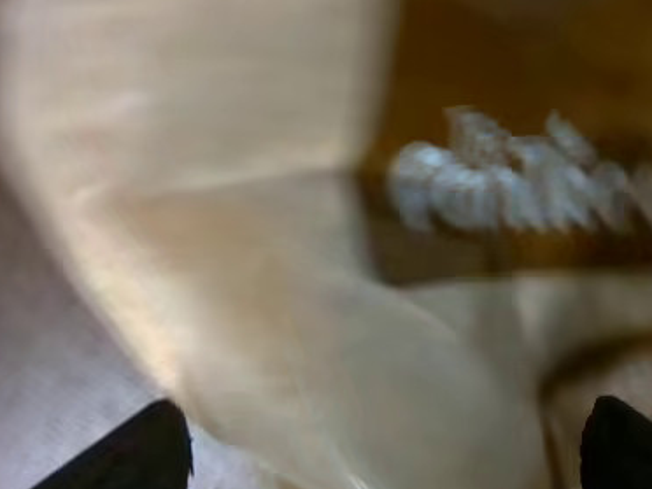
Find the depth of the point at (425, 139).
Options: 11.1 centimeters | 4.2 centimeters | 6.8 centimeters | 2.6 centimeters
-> 11.1 centimeters
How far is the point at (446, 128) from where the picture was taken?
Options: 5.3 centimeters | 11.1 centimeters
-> 11.1 centimeters
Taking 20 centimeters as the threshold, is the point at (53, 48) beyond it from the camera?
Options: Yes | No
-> No
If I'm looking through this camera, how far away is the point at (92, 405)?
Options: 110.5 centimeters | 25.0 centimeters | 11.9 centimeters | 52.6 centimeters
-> 11.9 centimeters
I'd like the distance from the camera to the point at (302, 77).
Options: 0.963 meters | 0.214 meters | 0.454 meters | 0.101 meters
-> 0.101 meters
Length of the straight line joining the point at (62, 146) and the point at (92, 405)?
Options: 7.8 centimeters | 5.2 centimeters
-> 5.2 centimeters
